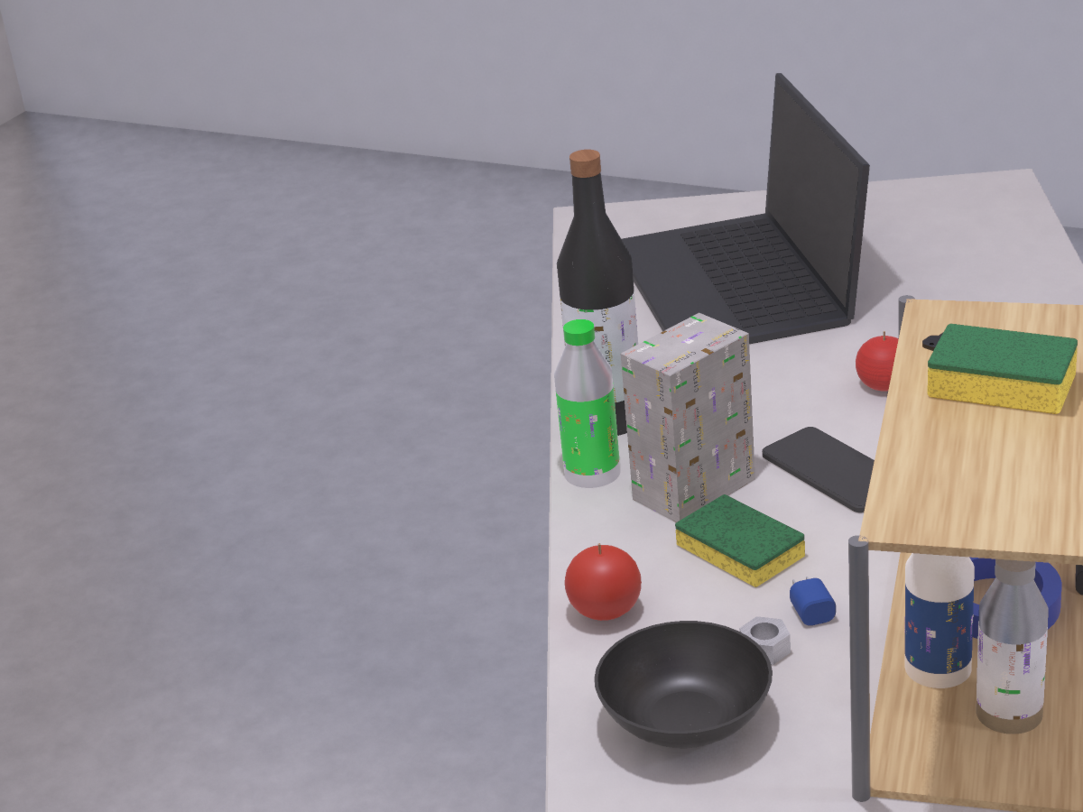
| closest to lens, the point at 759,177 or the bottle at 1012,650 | bottle at 1012,650 |
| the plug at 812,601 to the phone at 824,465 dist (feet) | 0.8 |
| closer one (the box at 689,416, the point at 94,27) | box at 689,416 |
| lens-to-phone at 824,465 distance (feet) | 6.1 |
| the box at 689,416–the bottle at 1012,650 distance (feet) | 1.4 |
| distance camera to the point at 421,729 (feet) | 10.0 |
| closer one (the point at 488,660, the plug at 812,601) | plug at 812,601 |
